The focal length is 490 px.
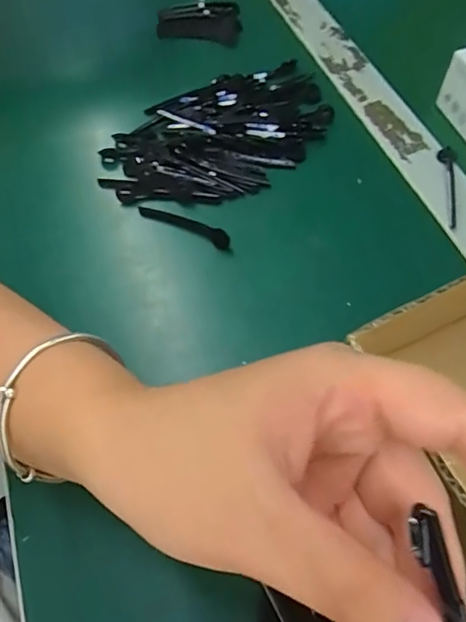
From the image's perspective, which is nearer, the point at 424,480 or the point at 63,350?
the point at 424,480

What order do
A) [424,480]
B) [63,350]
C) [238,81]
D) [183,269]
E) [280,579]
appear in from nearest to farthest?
[280,579] < [424,480] < [63,350] < [183,269] < [238,81]

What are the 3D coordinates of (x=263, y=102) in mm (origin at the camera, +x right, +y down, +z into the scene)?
(23, -160, 377)

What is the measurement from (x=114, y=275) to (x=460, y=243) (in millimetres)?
231

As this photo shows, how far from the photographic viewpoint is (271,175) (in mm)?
354

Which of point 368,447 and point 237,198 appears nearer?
point 368,447

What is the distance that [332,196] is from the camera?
1.128ft

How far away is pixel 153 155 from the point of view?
35.9cm

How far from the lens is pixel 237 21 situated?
0.440 metres

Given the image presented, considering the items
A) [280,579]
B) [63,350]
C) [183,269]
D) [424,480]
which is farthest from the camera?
[183,269]

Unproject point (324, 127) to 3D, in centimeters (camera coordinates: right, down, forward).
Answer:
(6.9, -13.8, 36.7)

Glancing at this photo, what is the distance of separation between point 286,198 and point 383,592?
0.890 ft

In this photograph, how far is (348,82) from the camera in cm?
40.0

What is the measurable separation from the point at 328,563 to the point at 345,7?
2.544ft

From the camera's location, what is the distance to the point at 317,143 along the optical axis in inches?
14.36

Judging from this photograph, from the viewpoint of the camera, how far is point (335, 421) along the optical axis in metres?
0.138

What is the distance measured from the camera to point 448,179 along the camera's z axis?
13.53 inches

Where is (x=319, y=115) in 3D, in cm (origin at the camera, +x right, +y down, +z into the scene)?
(6.7, -15.0, 37.7)

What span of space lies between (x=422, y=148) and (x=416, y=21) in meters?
0.474

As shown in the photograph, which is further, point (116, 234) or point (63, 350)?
point (116, 234)

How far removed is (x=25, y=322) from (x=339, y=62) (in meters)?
0.339

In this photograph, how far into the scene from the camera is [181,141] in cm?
35.8

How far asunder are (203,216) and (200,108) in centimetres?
10.0
